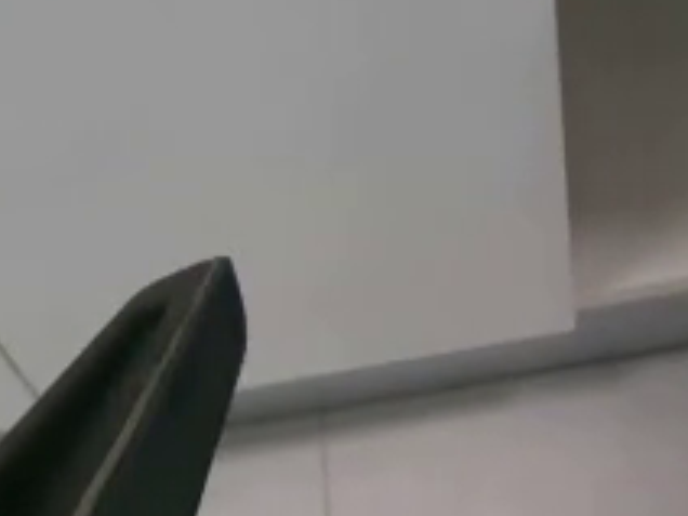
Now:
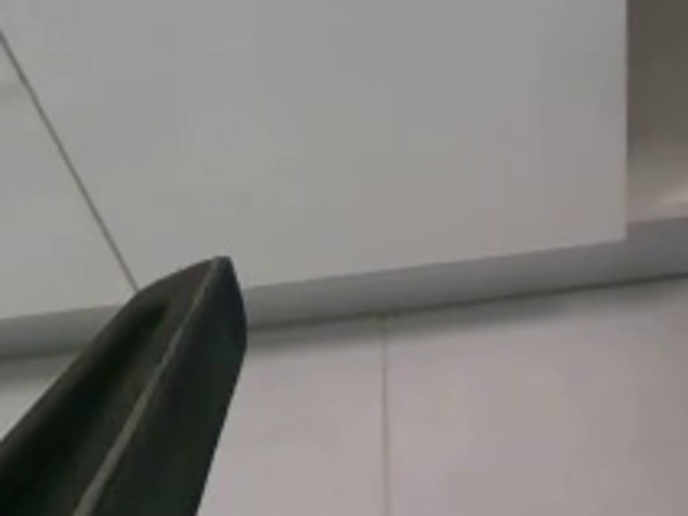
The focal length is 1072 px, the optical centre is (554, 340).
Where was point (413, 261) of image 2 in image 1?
[347, 364]
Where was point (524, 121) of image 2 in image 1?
[456, 219]
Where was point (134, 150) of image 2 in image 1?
[28, 274]
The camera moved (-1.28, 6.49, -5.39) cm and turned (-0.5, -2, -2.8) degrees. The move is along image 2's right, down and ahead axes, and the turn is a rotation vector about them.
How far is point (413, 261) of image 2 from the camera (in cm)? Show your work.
In image 1: (347, 364)
Lens distortion: small
Corrected for the turn = (347, 364) rotated by (0.5, 2, 2.8) degrees = (385, 345)
Shift in y = 345 - 261 = 84 px
Pixels from centre = 345 - 340 = 5 px
Depth = (focal length * move down - pixels from centre * move ahead) / shift = (1072 * 6.49 - 5 * (-5.39)) / 84 = (6957.28 - (-26.95)) / 84 = 6984.23 / 84 = 83.1 cm
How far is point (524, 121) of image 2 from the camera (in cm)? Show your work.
In image 1: (456, 219)
Lens distortion: small
Corrected for the turn = (456, 219) rotated by (0.5, 2, 2.8) degrees = (500, 206)
Shift in y = 206 - 121 = 85 px
Pixels from centre = 206 - 340 = -134 px
Depth = (focal length * move down - pixels from centre * move ahead) / shift = (1072 * 6.49 - (-134) * (-5.39)) / 85 = (6957.28 - 722.26) / 85 = 6235.02 / 85 = 73.4 cm
